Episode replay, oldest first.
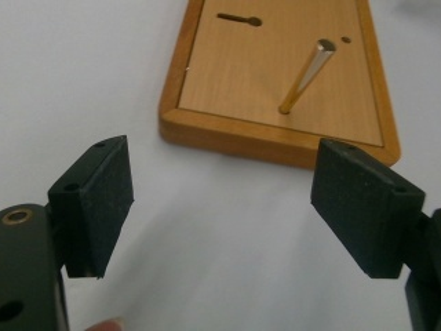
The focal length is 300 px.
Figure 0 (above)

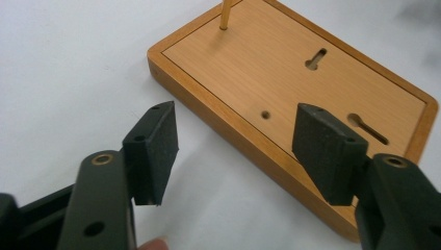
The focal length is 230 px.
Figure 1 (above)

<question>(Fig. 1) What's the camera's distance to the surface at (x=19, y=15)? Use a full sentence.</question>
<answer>The camera sees the surface at (x=19, y=15) at a depth of 174 millimeters.</answer>
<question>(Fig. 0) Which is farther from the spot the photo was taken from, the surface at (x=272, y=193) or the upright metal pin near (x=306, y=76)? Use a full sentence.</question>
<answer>For the surface at (x=272, y=193) versus the upright metal pin near (x=306, y=76), the deeper object is the surface at (x=272, y=193).</answer>
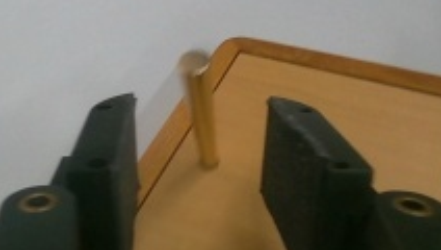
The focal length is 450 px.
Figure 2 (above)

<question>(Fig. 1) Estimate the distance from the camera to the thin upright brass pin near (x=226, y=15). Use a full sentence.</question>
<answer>From the lens, the thin upright brass pin near (x=226, y=15) is about 158 millimeters away.</answer>
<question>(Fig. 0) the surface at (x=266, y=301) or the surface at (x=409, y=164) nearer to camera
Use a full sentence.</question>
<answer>Between the surface at (x=266, y=301) and the surface at (x=409, y=164), the one that comes first in depth is the surface at (x=266, y=301).</answer>
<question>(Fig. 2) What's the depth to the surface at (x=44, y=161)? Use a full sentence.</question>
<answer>The camera is separated from the surface at (x=44, y=161) by 146 millimeters.</answer>
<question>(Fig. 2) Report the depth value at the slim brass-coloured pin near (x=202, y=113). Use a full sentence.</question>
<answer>The slim brass-coloured pin near (x=202, y=113) is at a depth of 122 millimeters.</answer>
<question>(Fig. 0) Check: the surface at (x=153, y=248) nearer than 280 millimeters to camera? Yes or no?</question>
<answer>Yes</answer>
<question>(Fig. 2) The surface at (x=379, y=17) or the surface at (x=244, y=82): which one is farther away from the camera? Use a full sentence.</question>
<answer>Seen from the camera, of the surface at (x=379, y=17) and the surface at (x=244, y=82) the further one is the surface at (x=379, y=17).</answer>
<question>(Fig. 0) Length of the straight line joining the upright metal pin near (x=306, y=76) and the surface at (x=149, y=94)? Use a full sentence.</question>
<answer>The upright metal pin near (x=306, y=76) and the surface at (x=149, y=94) are 88 millimeters apart.</answer>
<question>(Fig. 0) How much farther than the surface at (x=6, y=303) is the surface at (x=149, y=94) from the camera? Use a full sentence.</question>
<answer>The surface at (x=149, y=94) is more remote from the camera than the surface at (x=6, y=303) by 125 millimeters.</answer>
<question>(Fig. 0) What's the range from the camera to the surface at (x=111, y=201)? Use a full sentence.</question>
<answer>The estimated depth of the surface at (x=111, y=201) from the camera is 85 millimeters.</answer>
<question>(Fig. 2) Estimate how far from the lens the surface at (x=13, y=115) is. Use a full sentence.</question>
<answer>Looking through the camera, the surface at (x=13, y=115) is about 151 millimeters away.</answer>
